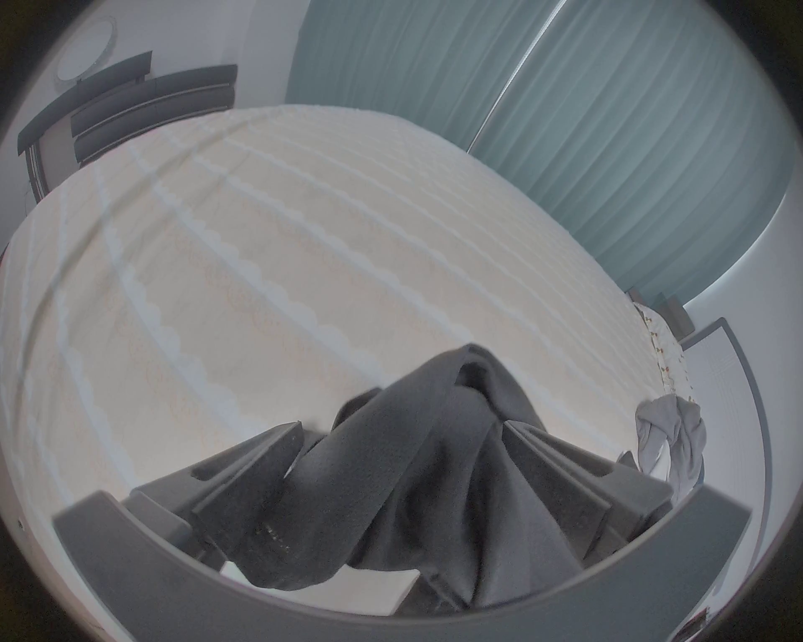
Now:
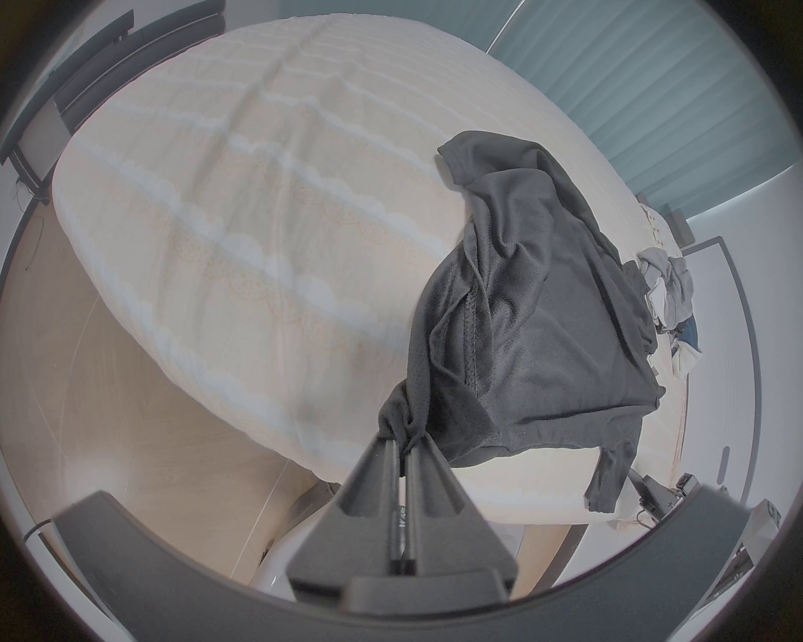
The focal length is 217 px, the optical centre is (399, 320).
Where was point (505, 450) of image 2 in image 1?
out of view
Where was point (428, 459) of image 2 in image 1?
on the gripper
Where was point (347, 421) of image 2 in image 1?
out of view
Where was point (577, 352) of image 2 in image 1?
out of view
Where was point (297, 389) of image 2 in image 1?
out of view
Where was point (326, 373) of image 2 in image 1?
out of view
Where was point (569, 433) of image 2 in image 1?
out of view
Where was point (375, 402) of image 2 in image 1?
out of view
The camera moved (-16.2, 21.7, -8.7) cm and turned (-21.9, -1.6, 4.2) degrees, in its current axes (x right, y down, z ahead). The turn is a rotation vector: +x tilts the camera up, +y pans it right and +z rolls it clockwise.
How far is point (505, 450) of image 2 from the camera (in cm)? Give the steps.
In image 1: out of view, so can't triangulate
Depth by eye ≈ 13.4 cm
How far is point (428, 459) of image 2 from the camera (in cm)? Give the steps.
In image 1: it moves with the camera, so can't triangulate
Depth by eye ≈ 6.7 cm
